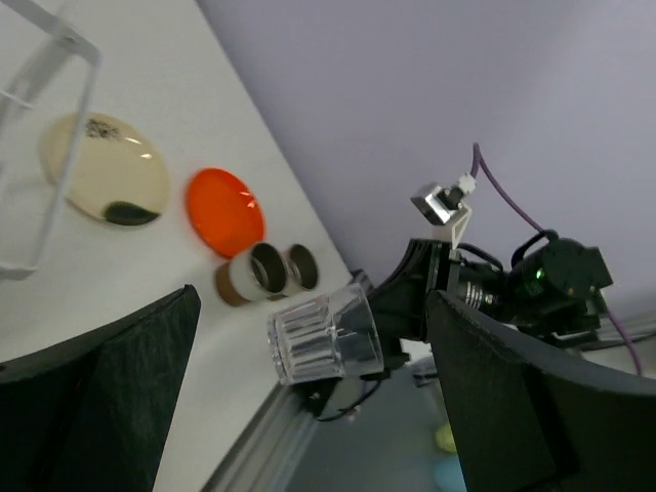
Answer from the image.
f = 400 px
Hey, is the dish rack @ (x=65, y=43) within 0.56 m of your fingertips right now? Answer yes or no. yes
